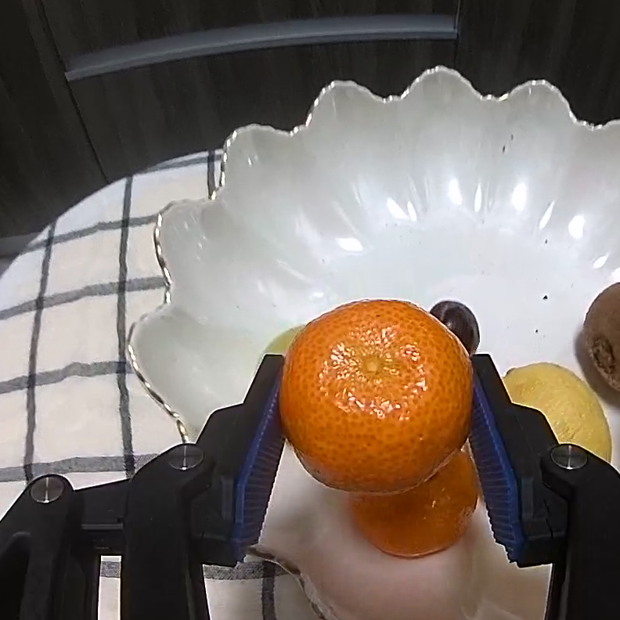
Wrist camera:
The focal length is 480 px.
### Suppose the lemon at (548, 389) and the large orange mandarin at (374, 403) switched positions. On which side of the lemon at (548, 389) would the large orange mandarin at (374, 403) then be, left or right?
right

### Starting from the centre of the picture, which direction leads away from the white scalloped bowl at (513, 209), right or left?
left

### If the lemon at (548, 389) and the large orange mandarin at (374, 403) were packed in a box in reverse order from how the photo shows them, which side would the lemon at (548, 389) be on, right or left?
left

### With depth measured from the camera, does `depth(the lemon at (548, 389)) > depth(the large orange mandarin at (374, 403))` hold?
yes

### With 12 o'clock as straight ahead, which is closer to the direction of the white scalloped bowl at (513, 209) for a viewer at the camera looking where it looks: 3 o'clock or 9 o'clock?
3 o'clock

